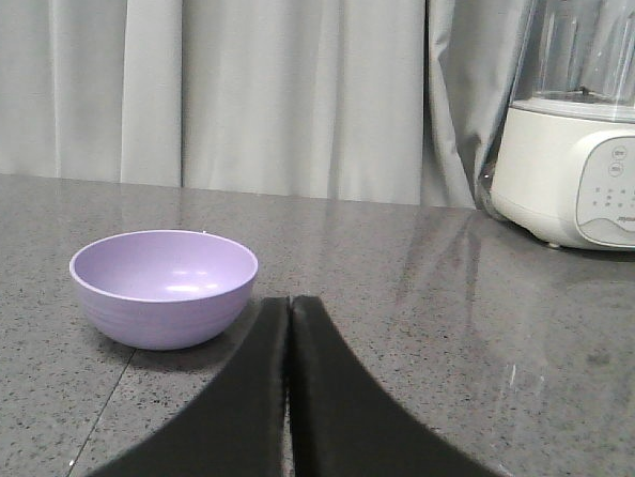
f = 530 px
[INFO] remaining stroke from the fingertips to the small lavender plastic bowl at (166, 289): 28.8 cm
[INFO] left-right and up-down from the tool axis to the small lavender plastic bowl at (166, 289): Left 10.2 cm; down 15.5 cm
